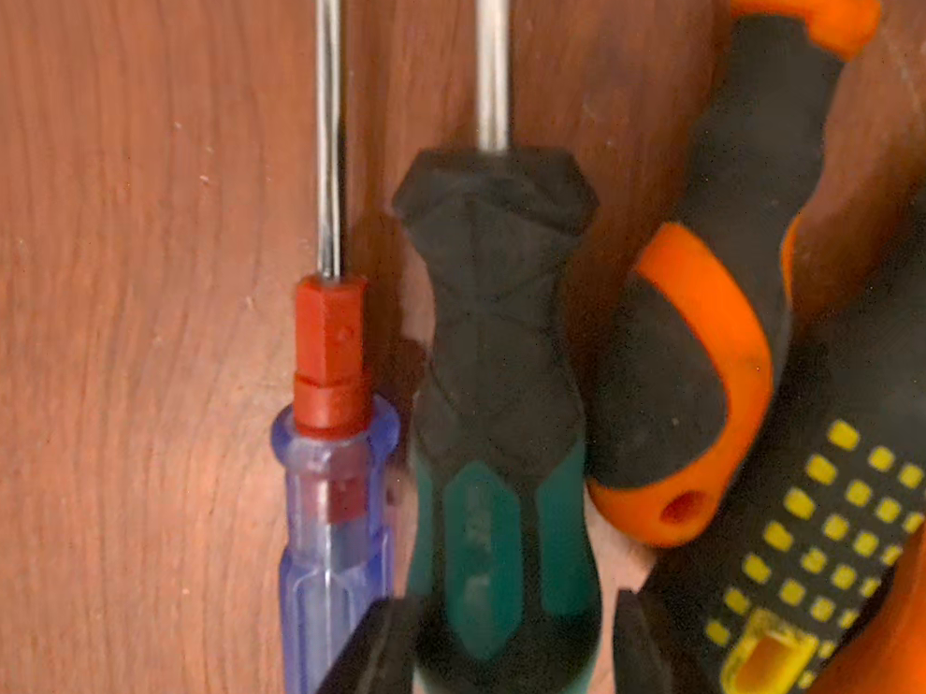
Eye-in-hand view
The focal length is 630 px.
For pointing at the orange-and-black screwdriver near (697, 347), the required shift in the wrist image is up.
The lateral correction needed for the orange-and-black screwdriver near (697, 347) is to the right.
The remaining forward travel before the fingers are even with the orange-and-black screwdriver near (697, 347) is 1.3 centimeters.
